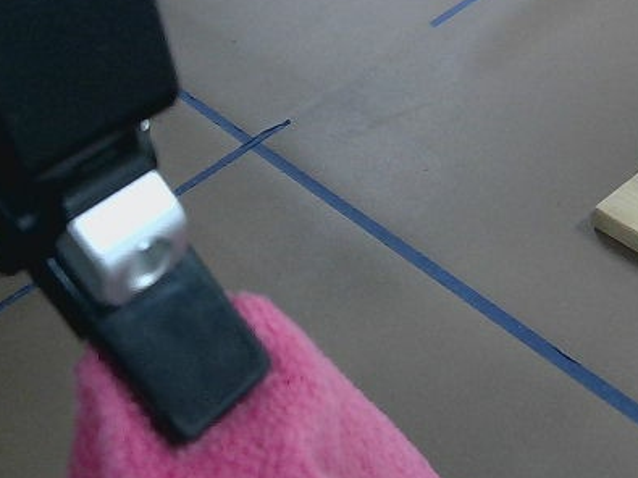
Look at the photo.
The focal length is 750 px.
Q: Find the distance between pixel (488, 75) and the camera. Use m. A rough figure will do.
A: 0.61 metres
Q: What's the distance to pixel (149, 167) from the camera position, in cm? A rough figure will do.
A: 14 centimetres
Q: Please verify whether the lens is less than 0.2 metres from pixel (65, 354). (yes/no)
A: No
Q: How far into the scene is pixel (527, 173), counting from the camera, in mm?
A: 528 millimetres
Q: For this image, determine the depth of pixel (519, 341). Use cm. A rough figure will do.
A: 43 centimetres
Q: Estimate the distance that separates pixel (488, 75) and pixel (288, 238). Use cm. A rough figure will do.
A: 23 centimetres
